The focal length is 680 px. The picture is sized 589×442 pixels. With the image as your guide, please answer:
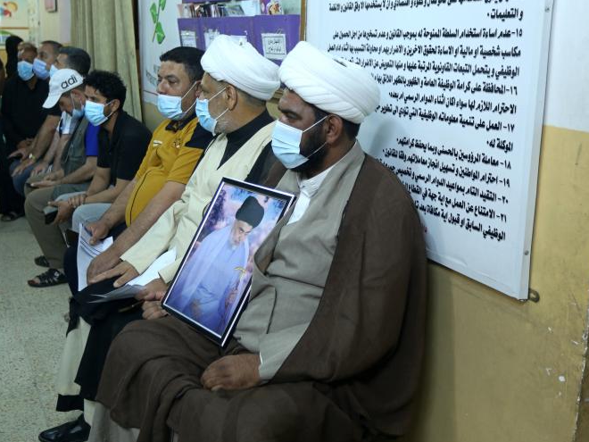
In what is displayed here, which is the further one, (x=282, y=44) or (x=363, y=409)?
(x=282, y=44)

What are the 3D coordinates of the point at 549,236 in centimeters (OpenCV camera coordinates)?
(55, 3, 152)

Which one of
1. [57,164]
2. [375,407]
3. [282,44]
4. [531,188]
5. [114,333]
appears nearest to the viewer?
[531,188]

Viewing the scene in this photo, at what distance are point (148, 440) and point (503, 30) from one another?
4.37 feet

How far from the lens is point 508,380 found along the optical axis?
1.67 m

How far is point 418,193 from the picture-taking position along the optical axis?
6.33 ft

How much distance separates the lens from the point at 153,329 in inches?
78.8

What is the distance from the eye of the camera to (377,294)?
1705mm

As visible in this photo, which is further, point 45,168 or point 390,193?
point 45,168

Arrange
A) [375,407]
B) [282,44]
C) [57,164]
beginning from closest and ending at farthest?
[375,407] → [282,44] → [57,164]

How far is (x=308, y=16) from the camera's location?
7.95 feet

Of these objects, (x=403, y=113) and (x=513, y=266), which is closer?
(x=513, y=266)

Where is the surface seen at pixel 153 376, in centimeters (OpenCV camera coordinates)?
(-37, 41, 180)

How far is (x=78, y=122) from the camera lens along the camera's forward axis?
4185 mm

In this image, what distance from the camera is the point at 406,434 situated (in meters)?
2.03

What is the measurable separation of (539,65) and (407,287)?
2.04 feet

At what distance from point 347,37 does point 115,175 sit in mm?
1738

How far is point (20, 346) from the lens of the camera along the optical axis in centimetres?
314

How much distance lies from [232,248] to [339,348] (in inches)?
19.9

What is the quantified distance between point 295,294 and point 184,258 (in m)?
0.48

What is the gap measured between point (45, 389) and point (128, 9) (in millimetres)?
2613

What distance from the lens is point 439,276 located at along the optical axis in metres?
1.89

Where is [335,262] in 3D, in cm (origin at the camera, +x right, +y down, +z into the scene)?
(11, 11, 177)
